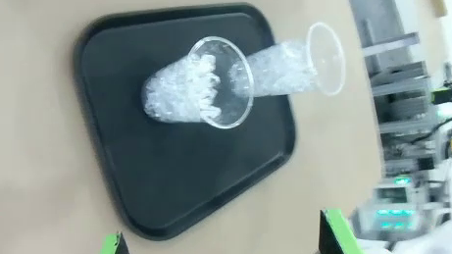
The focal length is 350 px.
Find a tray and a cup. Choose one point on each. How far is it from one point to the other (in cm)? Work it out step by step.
Tray: at (171, 174), depth ≈ 42.5 cm
Cup: at (190, 90), depth ≈ 33.5 cm
Difference across the image ≈ 9.7 cm
Depth difference = 42.5 - 33.5 = 9.0 cm
Total distance = √(difference across the image² + depth difference²) = √(9.7² + 9.0²) = 13.2 cm
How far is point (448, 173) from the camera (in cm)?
204.9
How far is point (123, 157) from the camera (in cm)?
38.2
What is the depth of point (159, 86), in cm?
37.0
